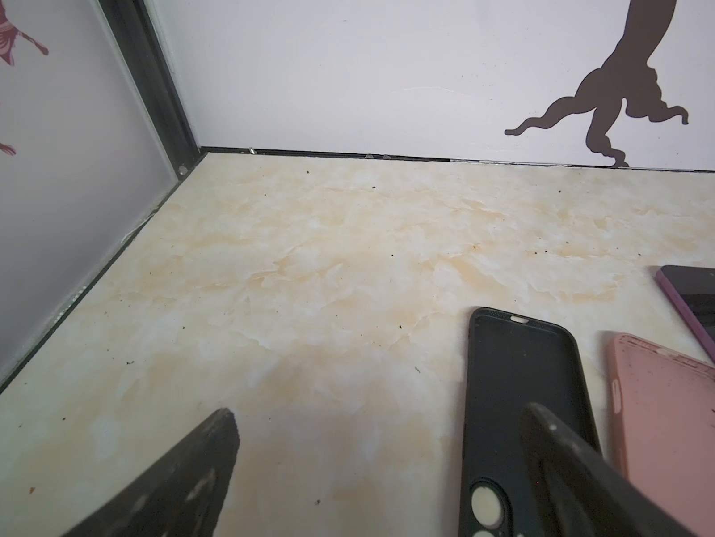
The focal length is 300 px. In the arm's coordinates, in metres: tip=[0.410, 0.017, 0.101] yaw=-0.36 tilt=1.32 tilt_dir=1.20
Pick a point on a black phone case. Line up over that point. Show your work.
Black phone case: pixel (524, 366)
Going straight down, the gripper lands at: (369, 505)
Offset right in the image ≈ 0.107 m
Offset up in the image ≈ 0.070 m
Image right, in the arm's axes = (cos(yaw), sin(yaw)) = (cos(-0.36), sin(-0.36)) = (0.936, -0.352)
Image up, in the arm's axes = (-sin(yaw), cos(yaw)) = (0.352, 0.936)
Move = offset right × image right + offset up × image up = 0.107 × (0.936, -0.352) + 0.070 × (0.352, 0.936) = (0.125, 0.028) m
New position = tip + move = (0.410, 0.017) + (0.125, 0.028) = (0.535, 0.045) m
Distance to move = √(0.125² + 0.028²) = 0.128 m
Lined up before the move (within 0.02 m)? 0.128 ≥ 0.02, so no
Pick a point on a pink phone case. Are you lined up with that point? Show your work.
Pink phone case: pixel (694, 325)
Going straight down, the gripper lands at: (369, 505)
Offset right in the image ≈ 0.256 m
Offset up in the image ≈ 0.103 m
Image right, in the arm's axes = (cos(yaw), sin(yaw)) = (cos(-0.36), sin(-0.36)) = (0.936, -0.352)
Image up, in the arm's axes = (-sin(yaw), cos(yaw)) = (0.352, 0.936)
Move = offset right × image right + offset up × image up = 0.256 × (0.936, -0.352) + 0.103 × (0.352, 0.936) = (0.276, 0.006) m
New position = tip + move = (0.410, 0.017) + (0.276, 0.006) = (0.686, 0.023) m
Distance to move = √(0.276² + 0.006²) = 0.276 m
Lined up (within 0.02 m)? 0.276 ≥ 0.02, so no
